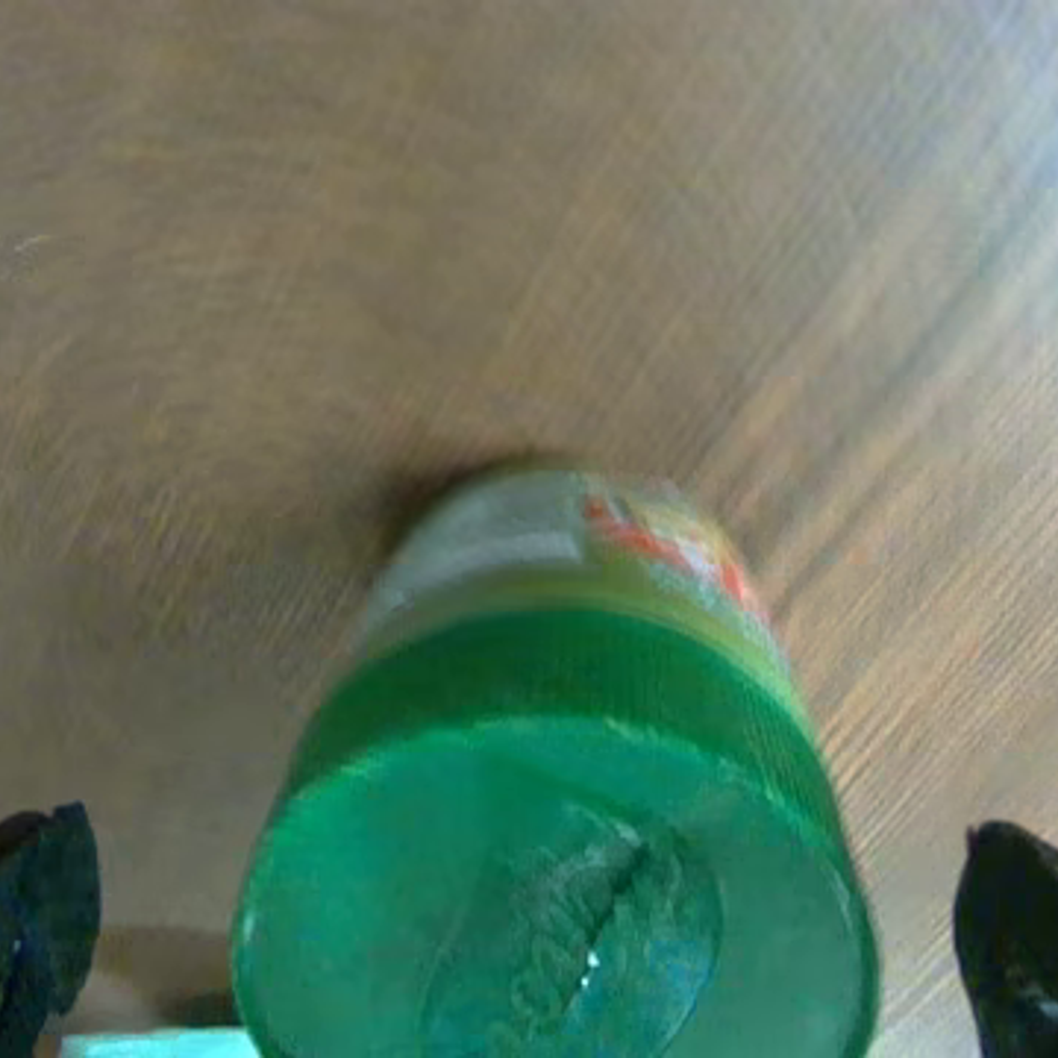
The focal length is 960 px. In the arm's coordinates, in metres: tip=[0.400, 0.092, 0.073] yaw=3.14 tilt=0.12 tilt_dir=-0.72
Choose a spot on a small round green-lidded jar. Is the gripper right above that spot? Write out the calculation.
Small round green-lidded jar: at (551, 880)
Spot straight below the gripper: (497, 875)
Error right in the image ≈ 0.006 m
Error up in the image ≈ 0.001 m
Image right, in the arm's axes = (cos(yaw), sin(yaw)) = (cos(3.14), sin(3.14)) = (-1.000, 0.002)
Image up, in the arm's axes = (-sin(yaw), cos(yaw)) = (-0.002, -1.000)
Move = error right · image right + error up · image up = 0.006 · (-1.000, 0.002) + 0.001 · (-0.002, -1.000) = (-0.006, -0.001) m
Target = tip + move = (0.400, 0.092) + (-0.006, -0.001) = (0.394, 0.091) m
Length of the move = √((-0.006)² + (-0.001)²) = 0.006 m
Lined up (within 0.02 m)? 0.006 < 0.02, so yes
